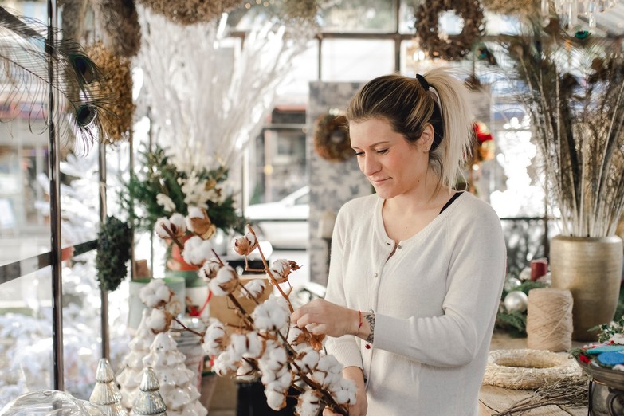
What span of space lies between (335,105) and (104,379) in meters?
4.99

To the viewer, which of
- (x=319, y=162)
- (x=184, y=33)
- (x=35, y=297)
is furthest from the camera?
(x=319, y=162)

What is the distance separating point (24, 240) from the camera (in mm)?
2338

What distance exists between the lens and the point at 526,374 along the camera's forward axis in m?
2.05

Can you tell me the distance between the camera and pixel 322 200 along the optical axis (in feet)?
22.0

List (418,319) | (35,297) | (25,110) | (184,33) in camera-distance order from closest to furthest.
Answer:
(418,319)
(25,110)
(35,297)
(184,33)

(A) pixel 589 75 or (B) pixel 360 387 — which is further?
(A) pixel 589 75

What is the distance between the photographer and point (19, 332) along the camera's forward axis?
93.4 inches

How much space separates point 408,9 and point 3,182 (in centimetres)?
562

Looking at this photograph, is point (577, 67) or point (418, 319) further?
point (577, 67)

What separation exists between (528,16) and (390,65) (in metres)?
4.47

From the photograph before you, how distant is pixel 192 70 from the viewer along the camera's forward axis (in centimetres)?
448

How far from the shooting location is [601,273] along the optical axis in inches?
102

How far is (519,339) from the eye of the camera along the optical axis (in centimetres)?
274

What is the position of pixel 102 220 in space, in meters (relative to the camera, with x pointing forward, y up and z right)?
(3.61, -0.06, -1.08)

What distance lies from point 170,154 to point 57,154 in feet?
5.71

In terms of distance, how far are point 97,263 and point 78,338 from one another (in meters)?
0.35

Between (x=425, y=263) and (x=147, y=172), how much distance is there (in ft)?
8.45

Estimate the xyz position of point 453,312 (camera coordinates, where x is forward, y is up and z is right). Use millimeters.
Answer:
(1442, -217, 296)

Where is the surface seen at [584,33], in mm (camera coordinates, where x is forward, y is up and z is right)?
(2740, 689, 1074)

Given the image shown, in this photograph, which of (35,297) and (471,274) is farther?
(35,297)

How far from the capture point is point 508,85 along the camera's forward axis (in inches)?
110

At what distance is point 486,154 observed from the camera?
5712 millimetres
